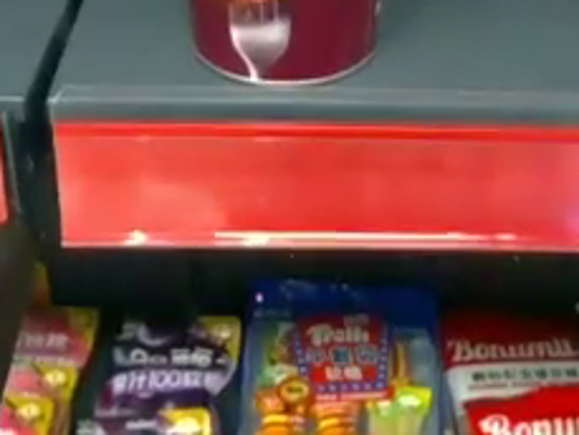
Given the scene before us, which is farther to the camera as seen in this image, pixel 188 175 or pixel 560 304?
pixel 560 304

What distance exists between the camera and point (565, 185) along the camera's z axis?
266mm

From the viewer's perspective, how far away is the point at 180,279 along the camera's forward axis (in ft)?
2.38

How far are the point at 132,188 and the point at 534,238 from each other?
0.428 feet

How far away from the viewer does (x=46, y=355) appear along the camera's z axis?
0.68m

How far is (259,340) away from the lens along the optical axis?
0.67 metres

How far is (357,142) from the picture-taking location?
0.867 feet

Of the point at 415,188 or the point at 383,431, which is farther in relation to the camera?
the point at 383,431

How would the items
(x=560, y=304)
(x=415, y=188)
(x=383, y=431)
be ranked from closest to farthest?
(x=415, y=188)
(x=383, y=431)
(x=560, y=304)

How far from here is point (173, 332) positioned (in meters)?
0.70

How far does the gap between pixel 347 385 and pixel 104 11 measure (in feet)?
1.31

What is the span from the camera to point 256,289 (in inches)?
27.95

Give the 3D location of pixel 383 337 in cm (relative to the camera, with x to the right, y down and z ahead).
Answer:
(7.8, 10.0, 67.7)

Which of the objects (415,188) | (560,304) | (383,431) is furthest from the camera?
(560,304)

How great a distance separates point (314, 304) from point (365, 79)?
0.44 metres

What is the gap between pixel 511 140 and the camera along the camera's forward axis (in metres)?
0.26

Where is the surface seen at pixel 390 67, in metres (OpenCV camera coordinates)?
(0.034, -0.050, 0.286)

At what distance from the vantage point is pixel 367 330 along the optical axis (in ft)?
2.24

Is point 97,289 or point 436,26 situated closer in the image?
point 436,26

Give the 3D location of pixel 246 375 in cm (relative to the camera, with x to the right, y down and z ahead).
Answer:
(-3.3, 12.6, 65.2)

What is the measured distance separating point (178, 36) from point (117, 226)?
7.6 cm

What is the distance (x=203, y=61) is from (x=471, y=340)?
18.93 inches

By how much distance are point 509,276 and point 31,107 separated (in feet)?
1.80
